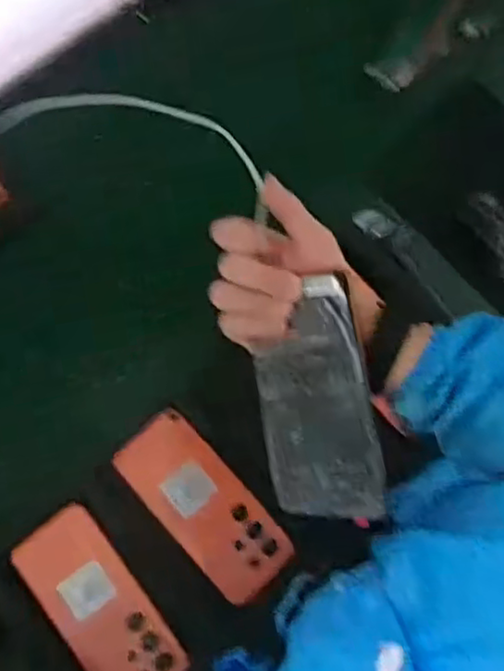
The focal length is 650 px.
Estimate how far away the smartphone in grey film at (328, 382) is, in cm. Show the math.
Edges: (309, 277), (358, 522)
Real span across the view ≈ 17.4 cm
Span in the image = √((358 − 309)² + (522 − 277)²) = 250 px
Distance = focal length × real span ÷ span in the image = 650 × 17.4 ÷ 250 = 45.2 cm
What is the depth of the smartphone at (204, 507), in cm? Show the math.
Edges: (140, 429), (273, 581)
Real span across the view ≈ 18.4 cm
Span in the image = √((273 − 140)² + (581 − 429)²) = 202 px
Distance = focal length × real span ÷ span in the image = 650 × 18.4 ÷ 202 = 59.2 cm
